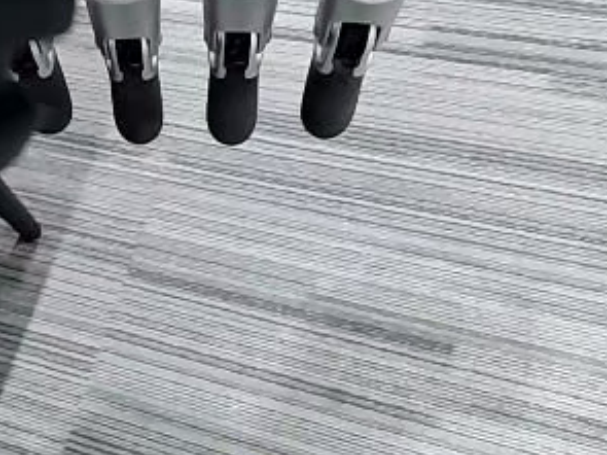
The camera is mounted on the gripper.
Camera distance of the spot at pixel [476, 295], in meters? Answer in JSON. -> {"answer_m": 0.647}
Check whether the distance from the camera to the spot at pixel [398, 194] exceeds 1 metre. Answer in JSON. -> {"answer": false}
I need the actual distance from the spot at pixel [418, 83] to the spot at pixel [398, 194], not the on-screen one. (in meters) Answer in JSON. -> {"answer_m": 0.136}
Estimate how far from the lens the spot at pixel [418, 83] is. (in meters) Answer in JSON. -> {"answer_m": 0.749}
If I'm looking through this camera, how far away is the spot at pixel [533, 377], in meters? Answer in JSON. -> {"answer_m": 0.615}
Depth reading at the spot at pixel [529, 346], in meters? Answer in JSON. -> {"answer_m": 0.627}
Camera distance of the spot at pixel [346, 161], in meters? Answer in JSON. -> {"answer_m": 0.707}
